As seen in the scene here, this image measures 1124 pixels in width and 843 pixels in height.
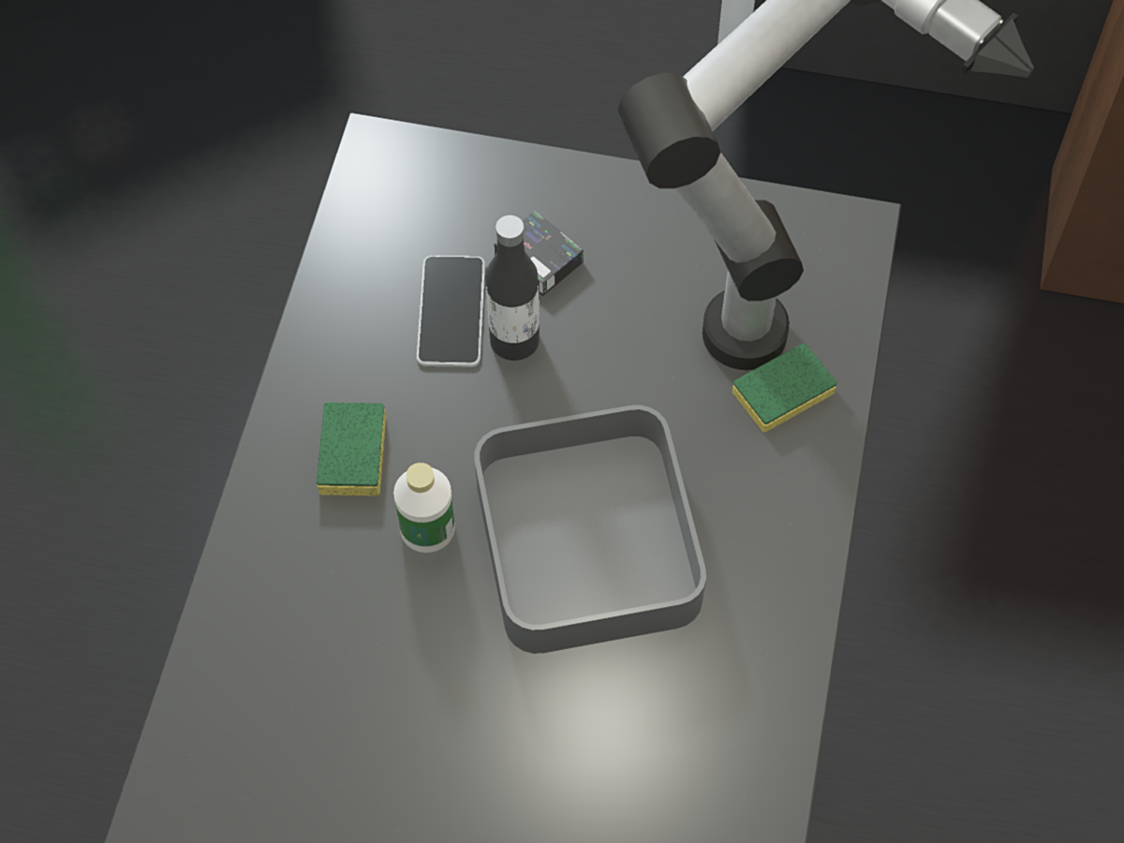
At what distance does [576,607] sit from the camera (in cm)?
209.4

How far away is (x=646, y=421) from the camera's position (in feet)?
7.115

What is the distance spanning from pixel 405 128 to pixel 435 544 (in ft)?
1.991

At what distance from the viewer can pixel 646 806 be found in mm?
1983

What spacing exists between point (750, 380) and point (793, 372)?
52 mm

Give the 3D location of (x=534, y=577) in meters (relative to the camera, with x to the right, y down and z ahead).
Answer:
(-0.031, 0.174, 2.113)

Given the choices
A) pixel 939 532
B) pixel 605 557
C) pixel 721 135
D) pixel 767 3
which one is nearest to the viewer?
pixel 767 3

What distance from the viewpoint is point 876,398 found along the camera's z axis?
3.174 metres

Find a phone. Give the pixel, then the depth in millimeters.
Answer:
(451, 311), 2283 millimeters

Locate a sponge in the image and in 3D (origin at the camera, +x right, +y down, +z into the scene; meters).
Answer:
[784, 387], at (0.260, -0.040, 2.210)

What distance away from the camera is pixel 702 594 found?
206.1 cm

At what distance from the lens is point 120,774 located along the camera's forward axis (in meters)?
2.849

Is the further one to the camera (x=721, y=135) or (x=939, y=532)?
(x=721, y=135)

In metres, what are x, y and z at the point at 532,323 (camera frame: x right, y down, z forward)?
(-0.034, -0.114, 2.206)

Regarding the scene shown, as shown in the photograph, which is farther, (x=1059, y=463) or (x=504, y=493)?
(x=1059, y=463)

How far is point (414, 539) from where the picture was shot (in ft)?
6.912

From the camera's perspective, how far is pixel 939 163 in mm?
3420

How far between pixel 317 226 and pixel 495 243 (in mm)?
230

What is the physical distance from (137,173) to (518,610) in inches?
64.56
